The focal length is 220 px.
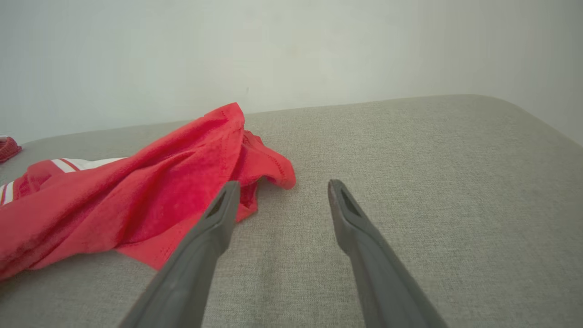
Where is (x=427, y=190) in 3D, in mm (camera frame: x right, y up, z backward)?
(120, -8, -198)

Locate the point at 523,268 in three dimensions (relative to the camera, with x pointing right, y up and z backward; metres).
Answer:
(0.151, -0.057, -0.140)

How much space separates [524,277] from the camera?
135 millimetres

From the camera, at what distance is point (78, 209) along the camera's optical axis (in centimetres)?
17.8

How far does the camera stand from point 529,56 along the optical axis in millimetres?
422

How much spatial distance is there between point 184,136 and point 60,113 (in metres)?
0.706

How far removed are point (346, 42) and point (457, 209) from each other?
0.404 metres

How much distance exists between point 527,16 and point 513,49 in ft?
0.189

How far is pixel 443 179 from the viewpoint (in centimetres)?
20.6

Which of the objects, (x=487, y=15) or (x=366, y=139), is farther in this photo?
(x=487, y=15)

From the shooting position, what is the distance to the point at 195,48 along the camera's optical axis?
0.472m

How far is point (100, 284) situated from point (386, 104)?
40.5 cm

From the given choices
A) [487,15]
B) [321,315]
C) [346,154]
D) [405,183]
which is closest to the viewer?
[321,315]

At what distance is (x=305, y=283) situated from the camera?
151mm

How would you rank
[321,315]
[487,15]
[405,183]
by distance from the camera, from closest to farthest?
[321,315]
[405,183]
[487,15]

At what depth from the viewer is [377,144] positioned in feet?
0.849

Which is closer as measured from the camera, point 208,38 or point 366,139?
point 366,139

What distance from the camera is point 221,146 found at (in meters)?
0.184

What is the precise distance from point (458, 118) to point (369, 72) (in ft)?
0.802

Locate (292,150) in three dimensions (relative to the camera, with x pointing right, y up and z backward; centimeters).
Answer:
(-0.2, 3.7, -26.6)

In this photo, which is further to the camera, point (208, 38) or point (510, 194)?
point (208, 38)

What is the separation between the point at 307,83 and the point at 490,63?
378 mm

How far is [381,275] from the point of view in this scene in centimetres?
6.5
